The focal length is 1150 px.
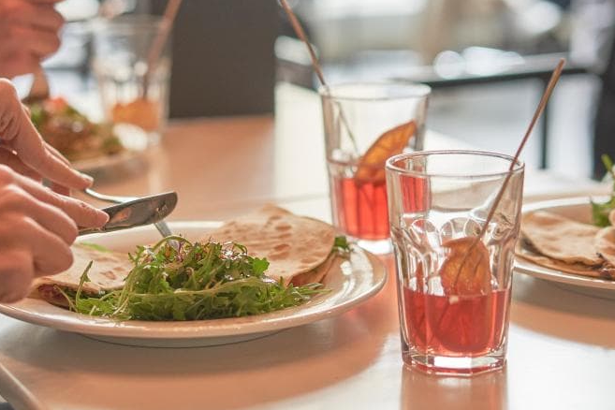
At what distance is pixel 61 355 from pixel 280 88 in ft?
4.28

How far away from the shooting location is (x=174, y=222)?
45.9 inches

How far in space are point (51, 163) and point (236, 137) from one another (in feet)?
2.45

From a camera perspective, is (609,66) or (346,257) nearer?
(346,257)

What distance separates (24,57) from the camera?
145cm

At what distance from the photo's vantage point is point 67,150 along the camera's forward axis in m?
1.48

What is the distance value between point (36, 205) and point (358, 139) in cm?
50

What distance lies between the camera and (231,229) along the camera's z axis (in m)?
1.06

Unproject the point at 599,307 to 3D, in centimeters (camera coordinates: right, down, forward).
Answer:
(24, 9, 97)

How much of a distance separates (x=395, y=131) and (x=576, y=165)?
3.56m

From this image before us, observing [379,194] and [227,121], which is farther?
[227,121]

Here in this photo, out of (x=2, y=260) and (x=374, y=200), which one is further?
(x=374, y=200)

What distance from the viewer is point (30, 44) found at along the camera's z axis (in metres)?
1.44

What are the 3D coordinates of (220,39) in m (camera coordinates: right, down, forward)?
(-0.14, -0.27, 1.87)

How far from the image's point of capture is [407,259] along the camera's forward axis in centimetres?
84

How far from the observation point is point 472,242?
826 mm

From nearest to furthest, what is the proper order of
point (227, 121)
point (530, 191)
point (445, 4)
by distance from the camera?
point (530, 191), point (227, 121), point (445, 4)

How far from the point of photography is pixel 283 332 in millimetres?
907

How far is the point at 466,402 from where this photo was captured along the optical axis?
0.77 metres

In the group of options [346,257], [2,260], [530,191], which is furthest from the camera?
[530,191]

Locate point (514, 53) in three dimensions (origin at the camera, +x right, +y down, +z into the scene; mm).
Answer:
(1115, -815, 6162)

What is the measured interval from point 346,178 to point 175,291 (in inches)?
13.8

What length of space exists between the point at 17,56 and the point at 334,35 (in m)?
4.65
